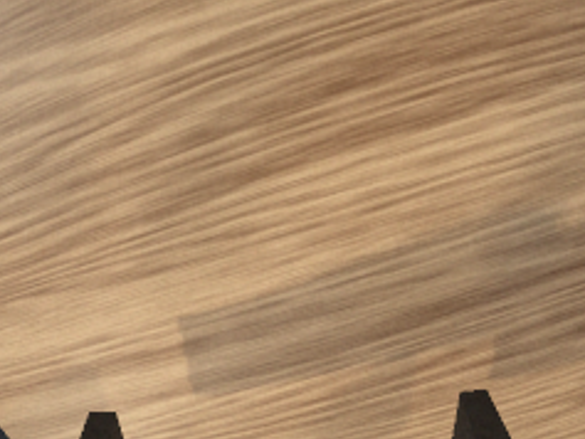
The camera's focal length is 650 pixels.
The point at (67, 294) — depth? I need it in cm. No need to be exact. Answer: 11
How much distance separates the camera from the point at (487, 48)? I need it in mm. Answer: 95
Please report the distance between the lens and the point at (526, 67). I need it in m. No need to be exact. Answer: 0.10
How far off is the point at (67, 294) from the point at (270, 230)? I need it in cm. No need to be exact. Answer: 4
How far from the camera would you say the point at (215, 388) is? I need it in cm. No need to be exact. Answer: 13
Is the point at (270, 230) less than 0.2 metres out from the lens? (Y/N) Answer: Y.
